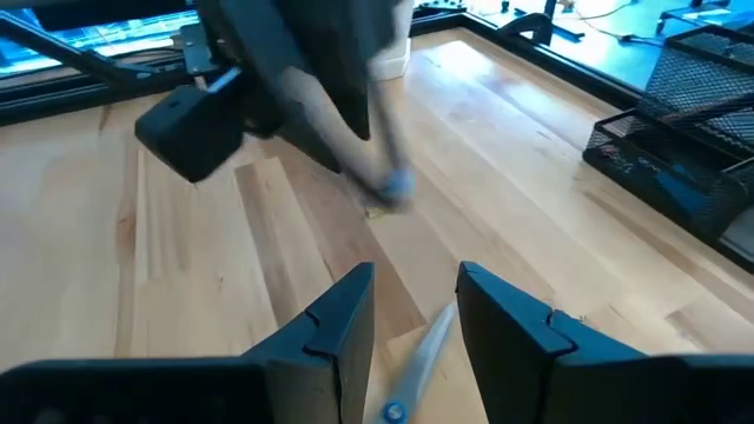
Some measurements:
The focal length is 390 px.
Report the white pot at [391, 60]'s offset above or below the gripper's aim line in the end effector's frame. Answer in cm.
6.6cm up
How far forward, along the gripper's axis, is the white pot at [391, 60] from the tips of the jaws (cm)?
42.8cm
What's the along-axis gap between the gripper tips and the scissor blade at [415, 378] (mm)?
74mm
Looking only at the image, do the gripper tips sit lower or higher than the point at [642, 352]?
higher
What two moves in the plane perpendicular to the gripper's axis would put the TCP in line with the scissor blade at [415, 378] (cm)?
0.7cm right; 10.7cm down
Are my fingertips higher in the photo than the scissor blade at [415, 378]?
yes
